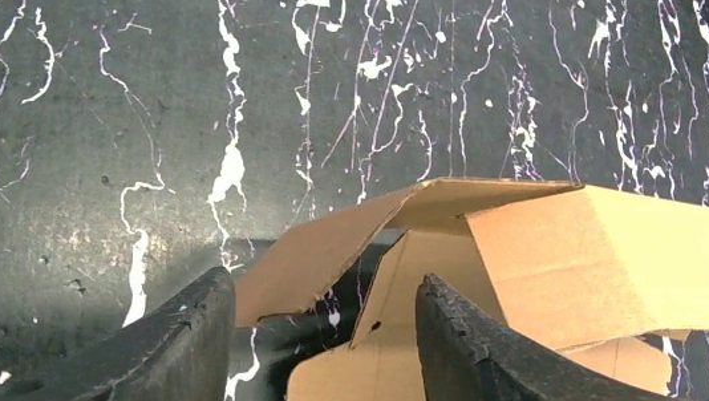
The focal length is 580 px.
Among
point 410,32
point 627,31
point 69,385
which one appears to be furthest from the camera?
point 627,31

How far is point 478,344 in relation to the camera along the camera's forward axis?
95 mm

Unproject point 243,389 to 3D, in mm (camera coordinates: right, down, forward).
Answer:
(-48, 82, 246)

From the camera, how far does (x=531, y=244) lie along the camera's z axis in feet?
0.544

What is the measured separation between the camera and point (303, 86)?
0.934 ft

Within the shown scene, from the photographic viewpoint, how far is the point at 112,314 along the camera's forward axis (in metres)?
0.224

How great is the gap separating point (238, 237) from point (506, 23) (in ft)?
0.734

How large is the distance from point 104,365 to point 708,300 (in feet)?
0.542

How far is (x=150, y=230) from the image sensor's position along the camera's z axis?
0.237 metres

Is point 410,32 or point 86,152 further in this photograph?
point 410,32

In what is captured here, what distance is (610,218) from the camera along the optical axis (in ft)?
0.566

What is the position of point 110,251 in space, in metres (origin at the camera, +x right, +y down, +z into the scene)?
(-0.098, 0.021, 0.227)

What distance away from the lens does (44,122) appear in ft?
0.729

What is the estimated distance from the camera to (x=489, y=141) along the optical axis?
343mm

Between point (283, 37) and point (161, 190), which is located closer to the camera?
point (161, 190)

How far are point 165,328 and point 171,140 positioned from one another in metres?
0.162

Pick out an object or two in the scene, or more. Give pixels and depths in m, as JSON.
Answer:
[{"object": "bent panel", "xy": [630, 264], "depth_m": 0.162}]
